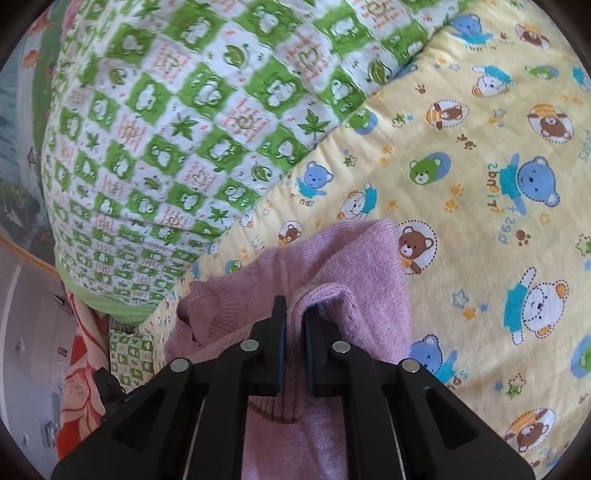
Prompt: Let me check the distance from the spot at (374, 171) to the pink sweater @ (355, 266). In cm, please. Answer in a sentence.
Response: A string stretched from the spot at (374, 171) to the pink sweater @ (355, 266) would measure 8.0 cm.

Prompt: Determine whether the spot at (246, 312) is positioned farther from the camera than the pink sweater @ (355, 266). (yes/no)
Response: yes

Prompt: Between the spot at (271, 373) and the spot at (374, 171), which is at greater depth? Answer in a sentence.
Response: Seen from the camera, of the spot at (271, 373) and the spot at (374, 171) the further one is the spot at (374, 171).

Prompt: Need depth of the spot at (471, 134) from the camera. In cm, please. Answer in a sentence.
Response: Seen from the camera, the spot at (471, 134) lies at a depth of 9.1 cm.

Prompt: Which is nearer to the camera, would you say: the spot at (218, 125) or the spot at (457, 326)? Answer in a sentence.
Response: Checking the spot at (218, 125) against the spot at (457, 326), the one with less depth is the spot at (457, 326).

